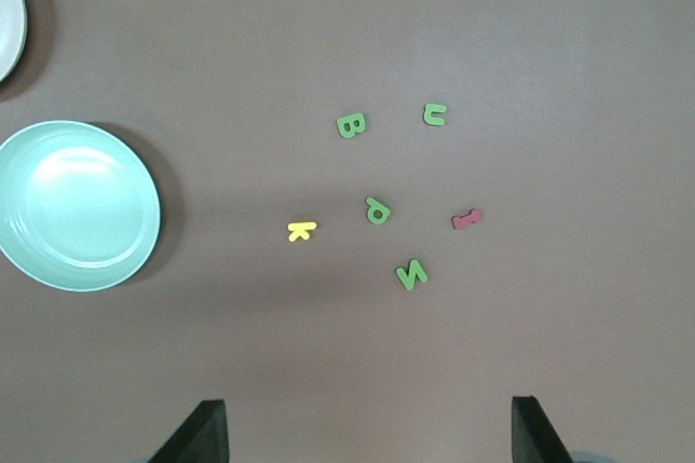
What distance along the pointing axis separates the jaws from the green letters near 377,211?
41.9 cm
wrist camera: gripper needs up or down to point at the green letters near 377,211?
Up
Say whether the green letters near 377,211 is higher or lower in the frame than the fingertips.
Higher
